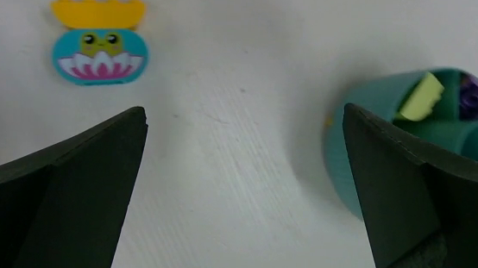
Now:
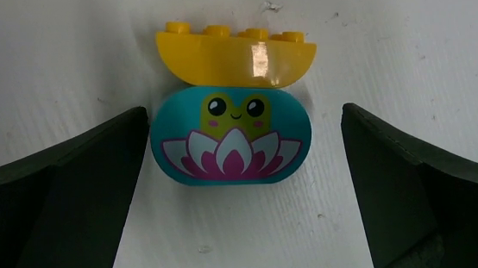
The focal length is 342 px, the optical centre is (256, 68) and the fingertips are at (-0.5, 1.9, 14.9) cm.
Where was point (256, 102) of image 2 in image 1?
[113, 36]
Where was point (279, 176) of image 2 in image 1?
[132, 76]
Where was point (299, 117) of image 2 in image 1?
[141, 44]
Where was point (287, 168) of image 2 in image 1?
[136, 71]
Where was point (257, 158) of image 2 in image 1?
[116, 66]
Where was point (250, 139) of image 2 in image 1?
[111, 56]
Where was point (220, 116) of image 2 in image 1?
[91, 44]
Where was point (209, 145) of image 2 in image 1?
[86, 60]
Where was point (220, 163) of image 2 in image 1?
[94, 70]
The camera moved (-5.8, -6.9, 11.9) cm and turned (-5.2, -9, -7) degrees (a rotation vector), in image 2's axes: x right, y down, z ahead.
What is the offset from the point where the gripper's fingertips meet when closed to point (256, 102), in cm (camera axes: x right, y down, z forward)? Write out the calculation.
In image 1: (113, 36)
Lens distortion: small
Without the rotation = (113, 36) rotated by (5.2, 9, 7) degrees = (178, -7)
Parallax in y = -7 − 102 = -109 px
Pixels from centre = -7 − 68 = -75 px
Depth = (focal length × move down − pixels from centre × move ahead) ÷ parallax = (342 × (-6.9) − (-75) × 11.9) ÷ (-109) = (-2359.8 − (-892.5)) ÷ (-109) = -1467.3 ÷ (-109) = 13.5 cm
Right of the camera = (x − centre x) × depth ÷ focal length = (256 − 256) × 13.5 ÷ 342 = 0.0 cm
Down from the camera = (y − centre y) × depth ÷ focal length = (102 − 68) × 13.5 ÷ 342 = 1.3 cm
From the fingertips = (right, down, depth) − fingertips = (0.0, 1.3, 13.5) − (-0.5, 1.9, 14.9) = (0.5, -0.6, -1.4) cm
Would closing now pinch that exact spot? maybe
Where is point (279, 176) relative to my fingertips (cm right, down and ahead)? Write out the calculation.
In image 1: (132, 76)
Lens distortion: small
Without the rotation = (132, 76) rotated by (5.2, 9, 7) degrees = (191, 34)
Parallax in y = 34 − 176 = -142 px
Pixels from centre = 34 − 68 = -34 px
Depth = (focal length × move down − pixels from centre × move ahead) ÷ parallax = (342 × (-6.9) − (-34) × 11.9) ÷ (-142) = (-2359.8 − (-404.6)) ÷ (-142) = -1955.2 ÷ (-142) = 13.8 cm
Right of the camera = (x − centre x) × depth ÷ focal length = (279 − 256) × 13.8 ÷ 342 = 0.9 cm
Down from the camera = (y − centre y) × depth ÷ focal length = (176 − 68) × 13.8 ÷ 342 = 4.4 cm
From the fingertips = (right, down, depth) − fingertips = (0.9, 4.4, 13.8) − (-0.5, 1.9, 14.9) = (1.4, 2.5, -1.1) cm
Would closing now pinch that exact spot? maybe
